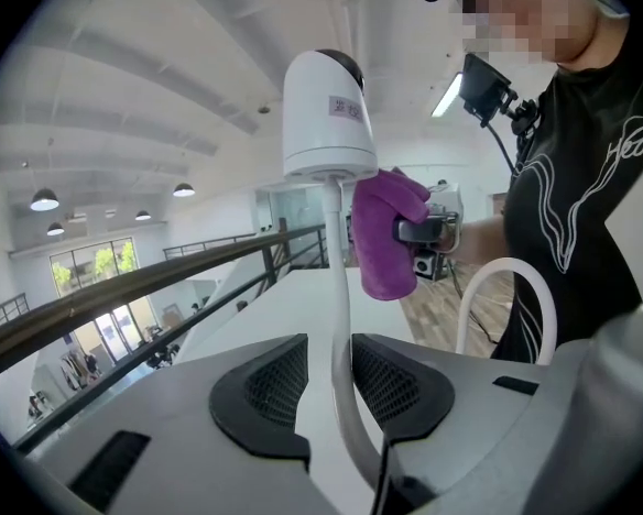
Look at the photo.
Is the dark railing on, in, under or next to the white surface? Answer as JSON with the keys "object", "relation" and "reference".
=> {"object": "dark railing", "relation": "next to", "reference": "white surface"}
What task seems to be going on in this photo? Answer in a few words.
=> handling a soft purple item with a gripper
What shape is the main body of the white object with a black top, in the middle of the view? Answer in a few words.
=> roughly cylindrical, with a rounded top
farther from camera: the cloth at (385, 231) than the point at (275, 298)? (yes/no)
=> no
